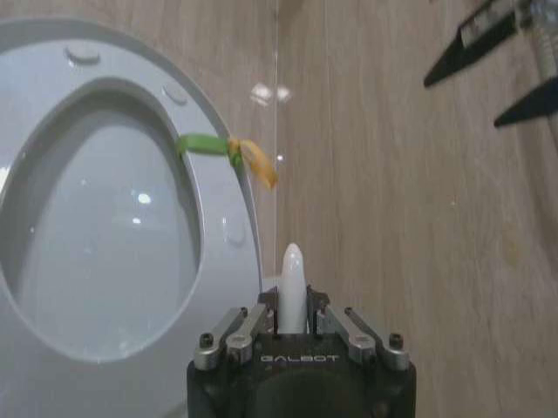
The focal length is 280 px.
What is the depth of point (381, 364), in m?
0.122
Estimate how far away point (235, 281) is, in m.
0.382
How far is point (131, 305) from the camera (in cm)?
36.2
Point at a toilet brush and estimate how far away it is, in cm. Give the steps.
Location: (291, 295)
Edge pixels: (278, 288), (306, 288)
Apparent span = 306 - 278 = 28 px
Physical span ~ 1.9 cm
Distance from the camera = focal length * physical span / apparent span = 280 * 1.9 / 28 = 19.0 cm
